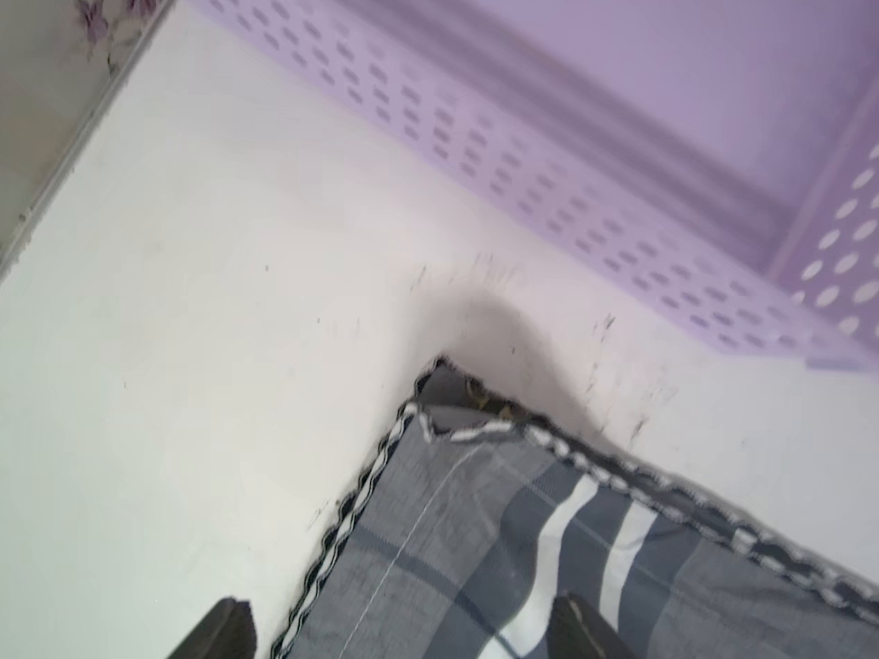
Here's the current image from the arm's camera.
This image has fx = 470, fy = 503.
Which horizontal and vertical shift centers the end effector on the lilac basket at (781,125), in inches? Answer in a sentence. 7.0 inches right and 3.0 inches up should do it.
depth from camera for the lilac basket
Measure in inches. Answer in a sentence. The depth is 8.7 inches.
